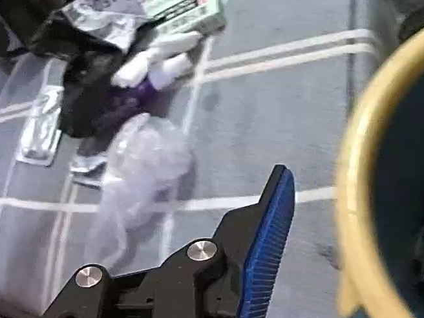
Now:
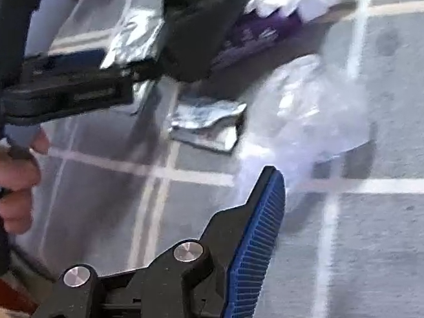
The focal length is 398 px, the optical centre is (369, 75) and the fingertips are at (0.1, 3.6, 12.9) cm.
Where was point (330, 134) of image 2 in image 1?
[157, 166]
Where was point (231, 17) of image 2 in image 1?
[104, 90]
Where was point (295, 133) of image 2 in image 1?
[132, 165]
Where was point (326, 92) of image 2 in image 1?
[151, 136]
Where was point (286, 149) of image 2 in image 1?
[129, 177]
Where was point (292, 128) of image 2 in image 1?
[129, 161]
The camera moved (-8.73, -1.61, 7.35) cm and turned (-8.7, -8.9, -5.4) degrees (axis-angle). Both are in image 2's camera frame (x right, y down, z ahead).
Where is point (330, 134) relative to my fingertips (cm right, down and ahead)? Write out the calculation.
In image 1: (157, 166)
Lens distortion: too large to triangulate
Depth ≈ 18.3 cm
Right of the camera = (x - centre x) * depth / focal length = (330 - 369) * 18.3 / 398 = -1.8 cm
Down from the camera = (y - centre y) * depth / focal length = (134 - 75) * 18.3 / 398 = 2.7 cm
From the fingertips = (right, down, depth) - fingertips = (-1.8, 2.7, 18.3) - (0.1, 3.6, 12.9) = (-1.9, -0.9, 5.4) cm
Is that point where the fingertips would close? no
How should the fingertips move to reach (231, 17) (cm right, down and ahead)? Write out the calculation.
In image 1: (104, 90)
Lens distortion: too large to triangulate
Depth ≈ 22.1 cm
Right of the camera ≈ -8.1 cm
Down from the camera ≈ -3.4 cm
From the fingertips = (right, down, depth) - fingertips = (-8.1, -3.4, 22.1) - (0.1, 3.6, 12.9) = (-8.2, -7.0, 9.2) cm
Is that point where the fingertips would close? no
